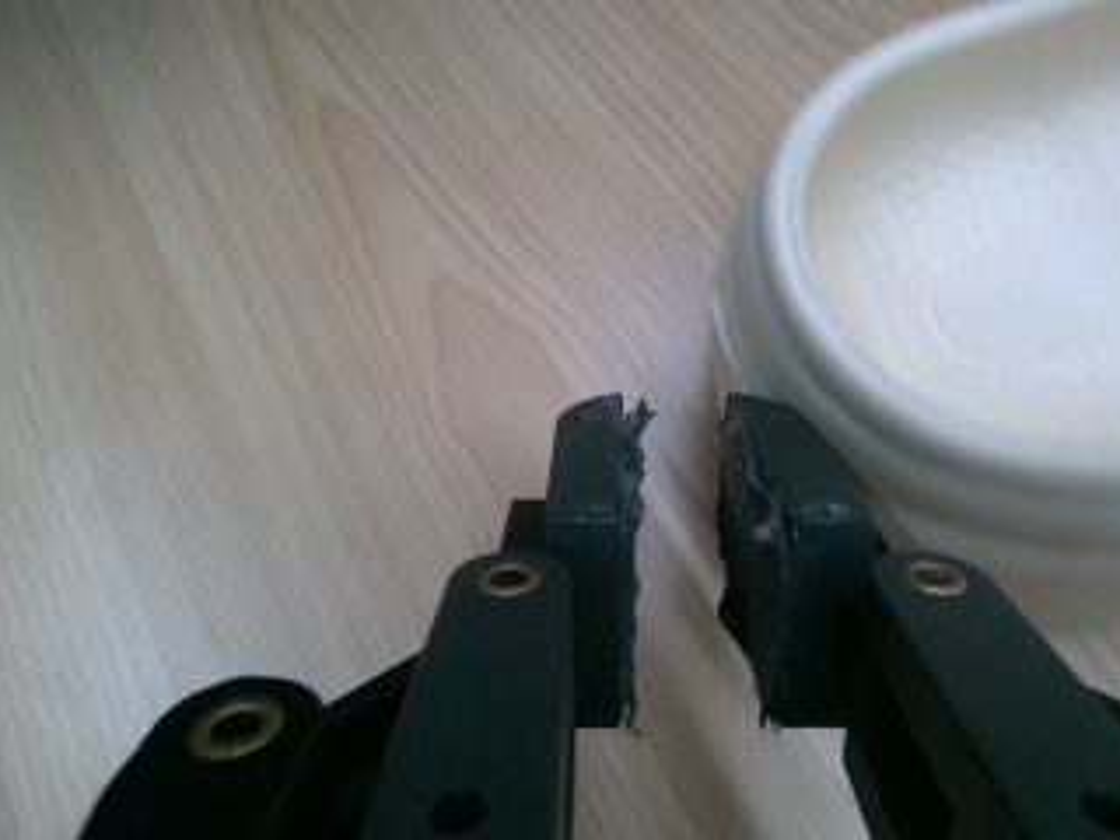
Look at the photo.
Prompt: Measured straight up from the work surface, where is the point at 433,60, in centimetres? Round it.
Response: 0 cm

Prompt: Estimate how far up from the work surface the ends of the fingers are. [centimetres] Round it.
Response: 2 cm

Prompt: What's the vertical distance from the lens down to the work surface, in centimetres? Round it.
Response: 13 cm

